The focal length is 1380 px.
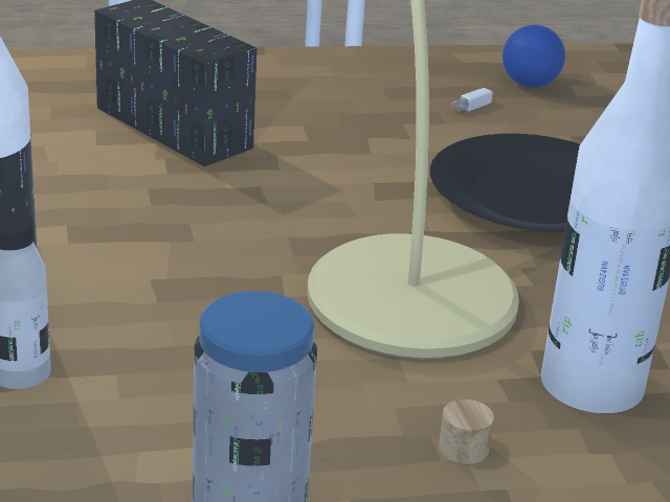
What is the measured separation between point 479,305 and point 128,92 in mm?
449

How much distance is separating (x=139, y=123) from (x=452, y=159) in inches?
11.94

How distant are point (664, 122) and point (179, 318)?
395 mm

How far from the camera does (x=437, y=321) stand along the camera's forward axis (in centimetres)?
104.3

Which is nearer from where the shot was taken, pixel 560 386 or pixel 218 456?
pixel 218 456

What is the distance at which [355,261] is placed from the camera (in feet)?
3.647

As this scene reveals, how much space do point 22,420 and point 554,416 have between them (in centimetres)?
37.1

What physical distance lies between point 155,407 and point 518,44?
667mm

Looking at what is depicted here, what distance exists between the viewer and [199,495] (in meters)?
0.834

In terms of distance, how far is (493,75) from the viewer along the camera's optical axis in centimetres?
150.6

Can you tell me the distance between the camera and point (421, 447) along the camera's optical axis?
94.0 cm

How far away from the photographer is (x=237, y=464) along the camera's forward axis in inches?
31.58

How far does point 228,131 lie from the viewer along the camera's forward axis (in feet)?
4.205

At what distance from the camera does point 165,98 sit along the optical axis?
1285 millimetres

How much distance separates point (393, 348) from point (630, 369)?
0.567 ft

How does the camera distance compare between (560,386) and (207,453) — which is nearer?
(207,453)

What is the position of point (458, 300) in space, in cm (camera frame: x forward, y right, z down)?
(107.1, 9.5, 3.9)

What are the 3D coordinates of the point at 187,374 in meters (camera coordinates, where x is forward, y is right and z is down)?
(0.995, -0.106, 0.090)

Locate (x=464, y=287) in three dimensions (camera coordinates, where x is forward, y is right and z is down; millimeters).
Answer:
(1089, 102, 28)

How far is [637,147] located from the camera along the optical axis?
89.0cm
